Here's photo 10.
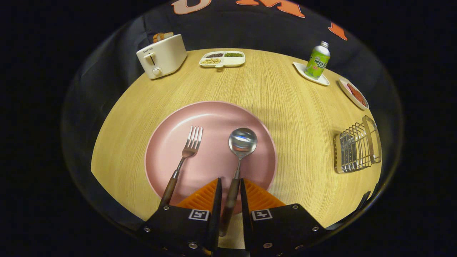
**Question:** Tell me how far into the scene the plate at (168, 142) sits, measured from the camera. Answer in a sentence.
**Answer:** Along the camera's viewing axis, the plate at (168, 142) is 19.3 cm out.

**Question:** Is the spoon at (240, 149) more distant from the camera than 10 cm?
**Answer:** Yes

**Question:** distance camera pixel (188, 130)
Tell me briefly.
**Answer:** Pixel (188, 130) appears at a camera distance of 20.5 cm.

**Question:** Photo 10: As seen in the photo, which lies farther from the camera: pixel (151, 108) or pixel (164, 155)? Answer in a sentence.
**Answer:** Looking at pixel (151, 108) and pixel (164, 155), the one further back is pixel (151, 108).

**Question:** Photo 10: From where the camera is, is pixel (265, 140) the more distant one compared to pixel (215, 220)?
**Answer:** Yes

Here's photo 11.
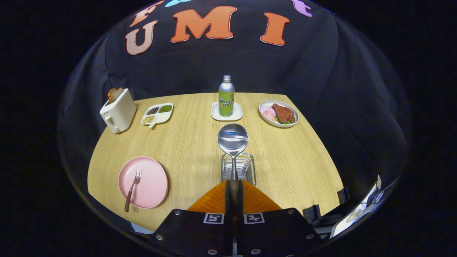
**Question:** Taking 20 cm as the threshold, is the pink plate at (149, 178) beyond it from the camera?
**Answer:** Yes

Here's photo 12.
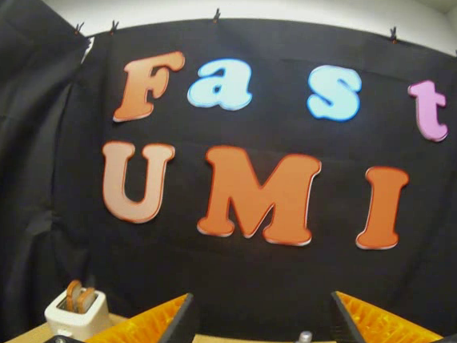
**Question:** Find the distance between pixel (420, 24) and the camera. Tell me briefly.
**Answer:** Pixel (420, 24) is at a depth of 97.3 cm.

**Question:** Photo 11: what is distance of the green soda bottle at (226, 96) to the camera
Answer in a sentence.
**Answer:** The green soda bottle at (226, 96) sits 43.5 cm from the camera.

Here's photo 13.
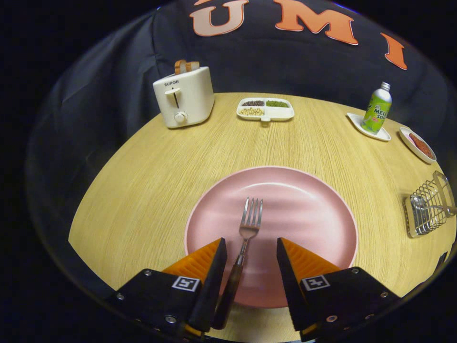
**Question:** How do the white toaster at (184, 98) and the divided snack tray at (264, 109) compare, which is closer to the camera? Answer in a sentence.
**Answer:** Between the white toaster at (184, 98) and the divided snack tray at (264, 109), the one that comes first in depth is the white toaster.

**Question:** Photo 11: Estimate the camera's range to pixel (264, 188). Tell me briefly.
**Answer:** The camera depth at pixel (264, 188) is 28.7 cm.

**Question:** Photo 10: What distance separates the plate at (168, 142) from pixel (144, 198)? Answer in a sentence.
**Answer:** Pixel (144, 198) lies at a distance from the plate at (168, 142) of about 14.9 cm.

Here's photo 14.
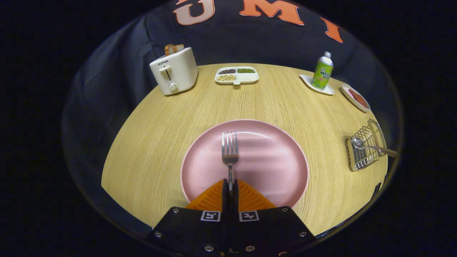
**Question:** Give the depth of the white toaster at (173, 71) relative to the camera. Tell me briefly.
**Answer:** The white toaster at (173, 71) sits 29.1 cm from the camera.

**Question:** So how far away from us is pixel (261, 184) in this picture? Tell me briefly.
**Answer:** The camera sees pixel (261, 184) at a depth of 17.4 cm.

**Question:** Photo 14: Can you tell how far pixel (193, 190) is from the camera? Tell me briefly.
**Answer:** Pixel (193, 190) is at a depth of 16.6 cm.

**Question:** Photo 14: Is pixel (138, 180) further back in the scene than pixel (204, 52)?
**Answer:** No

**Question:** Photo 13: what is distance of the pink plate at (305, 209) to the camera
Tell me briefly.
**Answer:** The depth of the pink plate at (305, 209) is 19.0 cm.

